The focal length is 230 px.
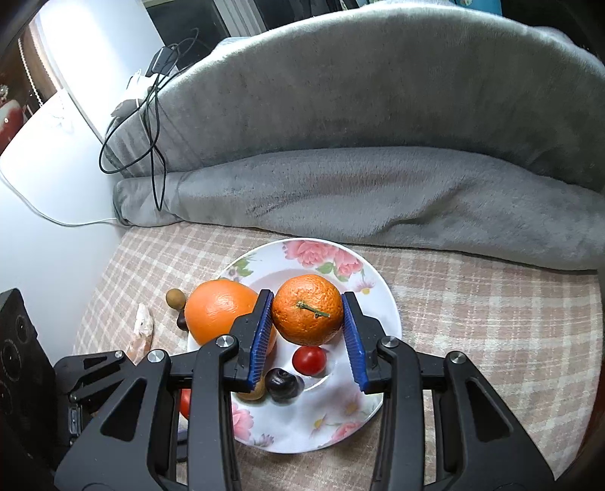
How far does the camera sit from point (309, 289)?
0.348 feet

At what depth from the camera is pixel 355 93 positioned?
15.9 centimetres

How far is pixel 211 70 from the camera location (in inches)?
6.83

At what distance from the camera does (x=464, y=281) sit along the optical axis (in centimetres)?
16.6

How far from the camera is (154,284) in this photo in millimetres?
292

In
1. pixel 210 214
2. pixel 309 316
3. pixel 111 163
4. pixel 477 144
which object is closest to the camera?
pixel 309 316

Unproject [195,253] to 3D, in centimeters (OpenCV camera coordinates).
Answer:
(-15.0, 2.1, 29.9)

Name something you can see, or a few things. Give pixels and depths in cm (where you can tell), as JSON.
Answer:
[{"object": "cherry tomato", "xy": [309, 360], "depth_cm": 14.9}, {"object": "white wall", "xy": [49, 212]}, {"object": "dark fruit", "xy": [282, 383], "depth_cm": 14.7}, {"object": "grey blanket", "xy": [377, 196], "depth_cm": 19.6}, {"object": "mandarin", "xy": [306, 315], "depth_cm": 9.9}]

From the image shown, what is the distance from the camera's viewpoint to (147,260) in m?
0.333

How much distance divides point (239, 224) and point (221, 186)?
0.182 feet

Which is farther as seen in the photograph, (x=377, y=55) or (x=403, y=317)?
(x=403, y=317)

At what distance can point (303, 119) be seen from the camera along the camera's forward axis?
19.9 centimetres

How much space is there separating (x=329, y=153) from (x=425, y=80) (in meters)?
0.111

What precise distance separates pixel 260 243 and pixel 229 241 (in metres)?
0.050

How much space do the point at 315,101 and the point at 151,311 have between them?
32.6 centimetres

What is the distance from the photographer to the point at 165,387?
0.173ft

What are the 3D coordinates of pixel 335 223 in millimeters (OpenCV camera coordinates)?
(30, -14, 221)

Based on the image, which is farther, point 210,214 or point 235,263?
point 210,214
